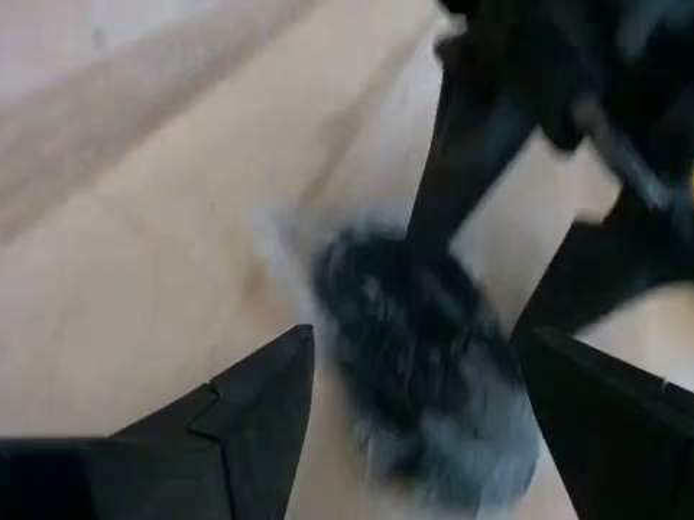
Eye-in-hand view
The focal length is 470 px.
1. Tell me how far into the scene the point at <193, 431> sits, measured from the camera. Answer in inches.
2.4
2. How far does the point at <558, 135> lie from the point of view of this shot in inches?
5.9
3. delta depth the point at <654, 132> vs the point at <226, 392> in inches?
3.1
4. what is distance of the point at <616, 153> to the camera
Answer in inches.
6.3
5. Could you check if the point at <645, 494> is closer to the camera than 6.1 in?
yes
6. How far into the scene is the point at <570, 406>, counting from the camera in inches?
3.3
7. In three-dimensional space, how far apart are the point at <616, 153> and the point at <570, 406> in inches?
4.4
